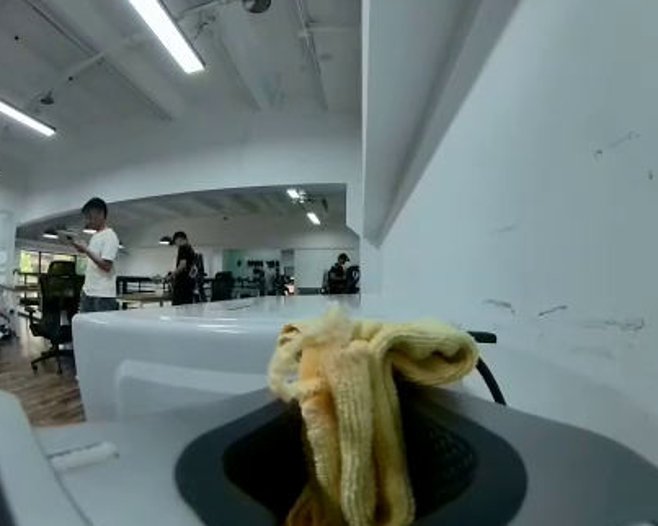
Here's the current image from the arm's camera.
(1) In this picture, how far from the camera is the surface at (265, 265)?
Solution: 15.0 ft.
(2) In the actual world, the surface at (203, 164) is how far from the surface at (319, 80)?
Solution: 5.8 ft.
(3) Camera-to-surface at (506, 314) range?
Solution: 0.9 ft.
